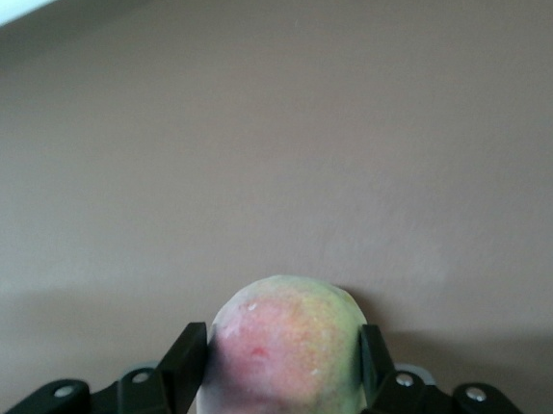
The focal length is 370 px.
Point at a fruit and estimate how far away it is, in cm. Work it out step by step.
Location: (283, 365)
Edge pixels: (210, 355), (358, 355)
Span in the image = 358 − 210 = 148 px
True span ≈ 5.7 cm
Depth = focal length × true span / span in the image = 370 × 5.7 / 148 = 14.2 cm
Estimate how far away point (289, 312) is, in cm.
14.1
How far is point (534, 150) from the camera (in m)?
0.18
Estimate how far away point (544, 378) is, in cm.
16.0
